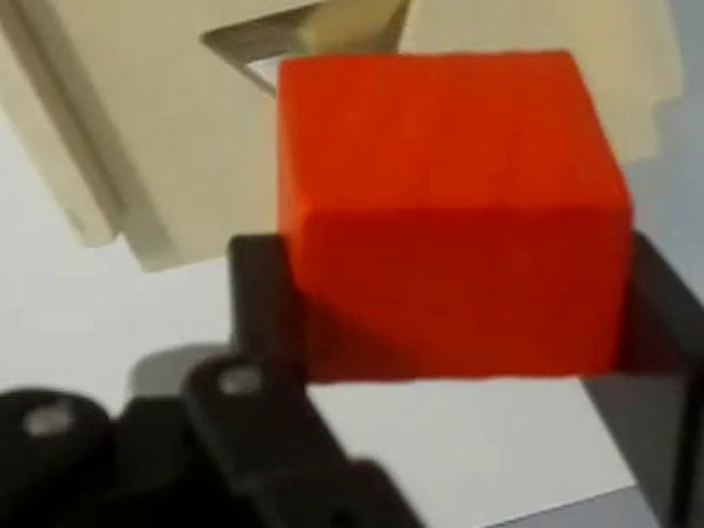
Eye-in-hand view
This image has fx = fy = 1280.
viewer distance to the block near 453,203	152 millimetres
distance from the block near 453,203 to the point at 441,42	127 millimetres
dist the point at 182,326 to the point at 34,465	405 millimetres
